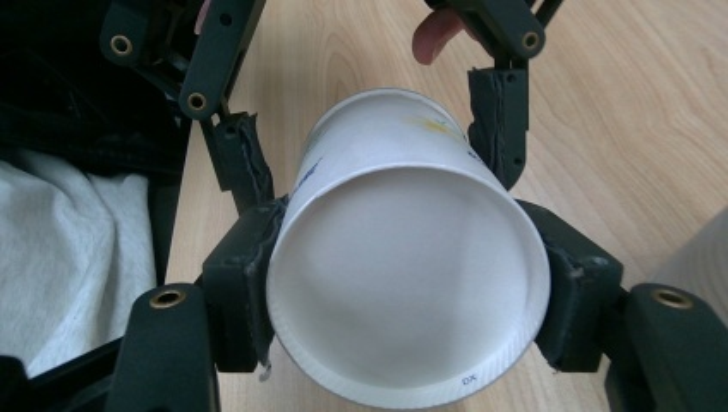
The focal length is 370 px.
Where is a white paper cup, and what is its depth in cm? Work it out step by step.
Pixel: (407, 272)
Endpoints: (281, 344), (496, 181)
Size in pixels = √((496 − 281)² + (344 − 181)²) = 270 px
Physical size ≈ 4.9 cm
Depth = focal length × physical size / size in pixels = 370 × 4.9 / 270 = 6.7 cm
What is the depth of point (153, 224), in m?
0.30
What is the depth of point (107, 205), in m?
0.28
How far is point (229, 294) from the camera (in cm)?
6.7
